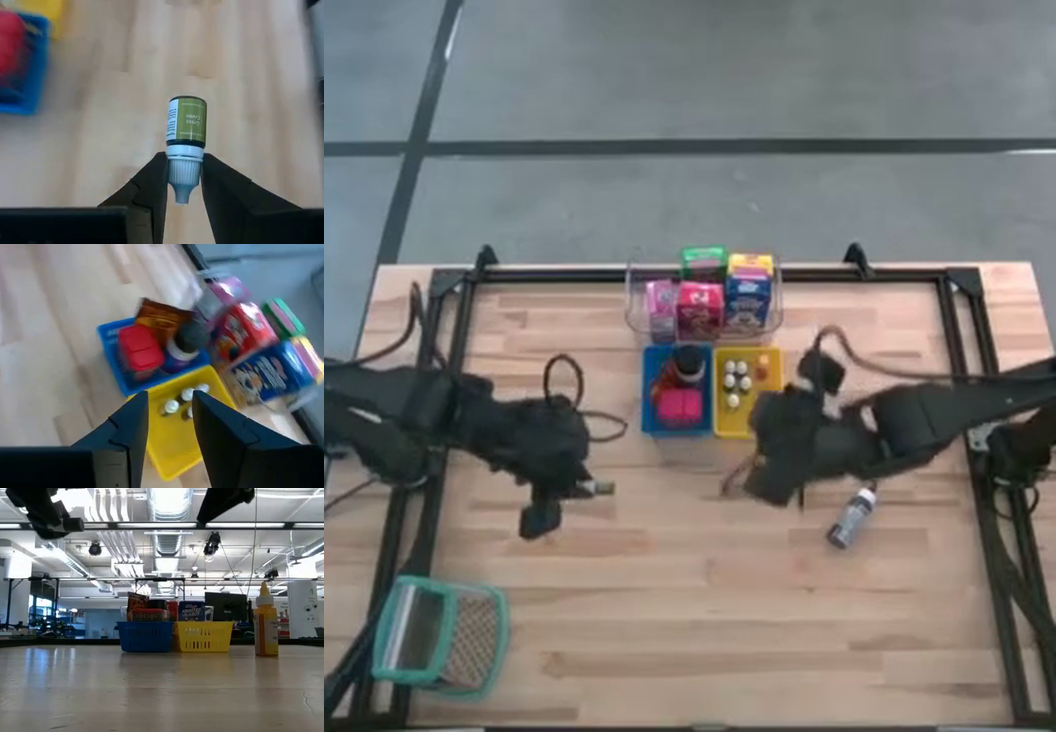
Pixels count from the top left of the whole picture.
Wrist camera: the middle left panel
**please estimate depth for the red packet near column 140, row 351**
29.0 centimeters

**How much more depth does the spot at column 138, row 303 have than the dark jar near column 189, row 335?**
14.3 centimeters

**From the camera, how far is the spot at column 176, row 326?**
32.2 centimeters

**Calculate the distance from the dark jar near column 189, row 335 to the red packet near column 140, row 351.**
6.8 centimeters

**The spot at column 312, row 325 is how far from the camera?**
217.2 centimeters

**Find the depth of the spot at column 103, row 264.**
45.1 centimeters

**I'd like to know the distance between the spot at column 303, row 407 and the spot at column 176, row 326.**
31.2 centimeters

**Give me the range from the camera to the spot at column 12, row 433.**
27.4 centimeters

